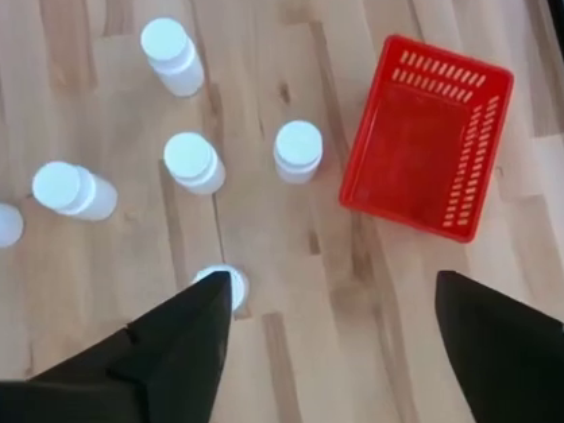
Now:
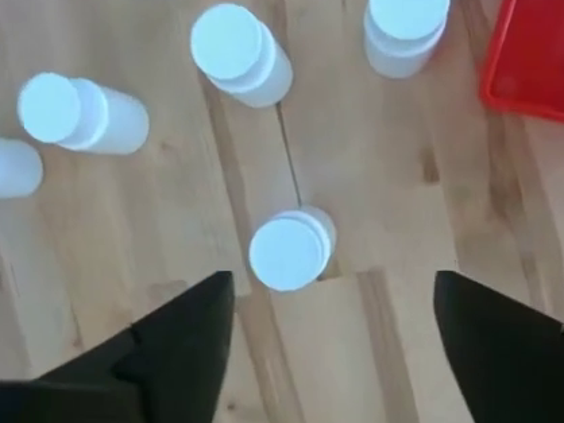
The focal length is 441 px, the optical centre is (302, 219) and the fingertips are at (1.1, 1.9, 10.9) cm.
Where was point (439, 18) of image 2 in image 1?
[317, 152]
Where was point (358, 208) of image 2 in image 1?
[265, 268]
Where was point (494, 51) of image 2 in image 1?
[354, 173]
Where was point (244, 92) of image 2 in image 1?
[194, 185]
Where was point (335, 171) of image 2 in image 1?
[250, 242]
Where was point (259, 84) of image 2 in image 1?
[205, 180]
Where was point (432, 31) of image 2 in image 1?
[314, 159]
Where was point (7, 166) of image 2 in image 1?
[2, 223]
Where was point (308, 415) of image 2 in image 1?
out of view
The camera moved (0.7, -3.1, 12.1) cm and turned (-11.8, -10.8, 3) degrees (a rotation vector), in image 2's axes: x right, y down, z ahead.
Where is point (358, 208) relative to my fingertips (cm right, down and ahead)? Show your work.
In image 1: (265, 268)
Lens distortion: small
With the camera's turn undone = (265, 268) rotated by (11.8, 10.8, -3) degrees = (349, 176)
Parallax in y = 176 − 208 = -32 px
Pixels from centre = 176 − 219 = -43 px
Depth = (focal length × move down − pixels from centre × move ahead) / parallax = (441 × (-3.1) − (-43) × 12.1) / (-32) = (-1367.1 − (-520.3)) / (-32) = -846.8 / (-32) = 26.5 cm
Right of the camera = (x − centre x) × depth / focal length = (358 − 302) × 26.5 / 441 = 3.4 cm
Down from the camera = (y − centre y) × depth / focal length = (208 − 219) × 26.5 / 441 = -0.7 cm
Offset = (right, down, depth) − fingertips = (3.4, -0.7, 26.5) − (1.1, 1.9, 10.9) = (2.3, -2.6, 15.6) cm
Between the fingers? no
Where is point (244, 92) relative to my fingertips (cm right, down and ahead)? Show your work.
In image 1: (194, 185)
Lens distortion: small
With the camera's turn undone = (194, 185) rotated by (11.8, 10.8, -3) degrees = (273, 97)
Parallax in x = 273 − 244 = 29 px
Pixels from centre = 273 − 302 = -29 px
Depth = (focal length × move right − pixels from centre × move ahead) / parallax = (441 × 0.7 − (-29) × 12.1) / 29 = (308.7 − (-350.9)) / 29 = 659.6 / 29 = 22.7 cm
Right of the camera = (x − centre x) × depth / focal length = (244 − 302) × 22.7 / 441 = -3.0 cm
Down from the camera = (y − centre y) × depth / focal length = (92 − 219) × 22.7 / 441 = -6.5 cm
Offset = (right, down, depth) − fingertips = (-3.0, -6.5, 22.7) − (1.1, 1.9, 10.9) = (-4.1, -8.4, 11.8) cm
Between the fingers? no
